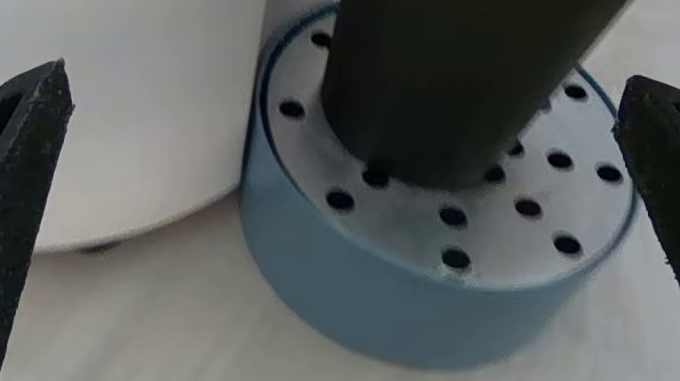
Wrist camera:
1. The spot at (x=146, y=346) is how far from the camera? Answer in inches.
8.6
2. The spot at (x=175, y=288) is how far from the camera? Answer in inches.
9.1
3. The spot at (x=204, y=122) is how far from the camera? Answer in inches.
7.8
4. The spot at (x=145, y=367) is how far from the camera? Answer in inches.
8.5
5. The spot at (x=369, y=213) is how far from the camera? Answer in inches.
7.9
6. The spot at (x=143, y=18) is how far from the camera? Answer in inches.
6.2
